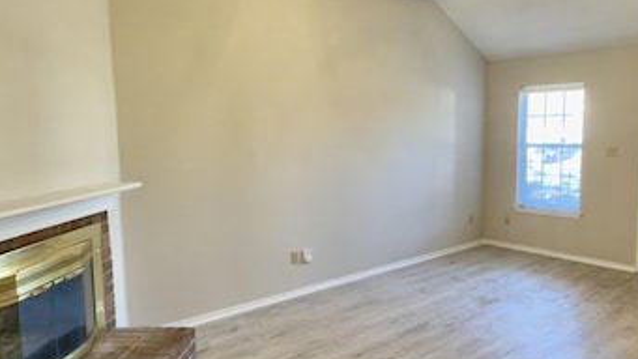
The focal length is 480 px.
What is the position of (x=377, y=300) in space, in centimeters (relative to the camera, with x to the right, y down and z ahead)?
(52, 104, 412)

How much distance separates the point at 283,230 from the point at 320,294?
0.68 m

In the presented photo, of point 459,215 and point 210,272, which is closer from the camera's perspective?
point 210,272

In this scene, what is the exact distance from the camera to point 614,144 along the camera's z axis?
4.90 meters

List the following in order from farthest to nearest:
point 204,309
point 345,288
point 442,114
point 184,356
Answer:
point 442,114, point 345,288, point 204,309, point 184,356

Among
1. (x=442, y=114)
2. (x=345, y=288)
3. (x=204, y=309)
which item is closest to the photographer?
(x=204, y=309)

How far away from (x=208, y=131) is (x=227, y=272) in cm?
109

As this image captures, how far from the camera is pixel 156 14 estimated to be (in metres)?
3.31

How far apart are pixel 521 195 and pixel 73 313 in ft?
16.4

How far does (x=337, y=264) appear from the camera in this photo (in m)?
4.52

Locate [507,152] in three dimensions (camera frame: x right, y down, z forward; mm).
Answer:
(2390, -340, 5859)

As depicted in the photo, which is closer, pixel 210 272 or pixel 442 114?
pixel 210 272

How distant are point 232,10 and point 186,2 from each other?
366 mm

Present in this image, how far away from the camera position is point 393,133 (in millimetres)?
4896

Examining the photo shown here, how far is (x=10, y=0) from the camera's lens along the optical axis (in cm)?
231

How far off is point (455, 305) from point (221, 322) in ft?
6.21

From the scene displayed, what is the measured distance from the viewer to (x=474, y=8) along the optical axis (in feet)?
16.5

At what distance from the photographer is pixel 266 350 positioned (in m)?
3.24

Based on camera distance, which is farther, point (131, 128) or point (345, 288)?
point (345, 288)

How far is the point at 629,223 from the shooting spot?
482 cm

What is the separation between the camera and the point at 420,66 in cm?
512

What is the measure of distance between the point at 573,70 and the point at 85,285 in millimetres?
5107

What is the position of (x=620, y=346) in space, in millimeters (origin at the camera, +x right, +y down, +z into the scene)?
(2046, 1133, 3097)
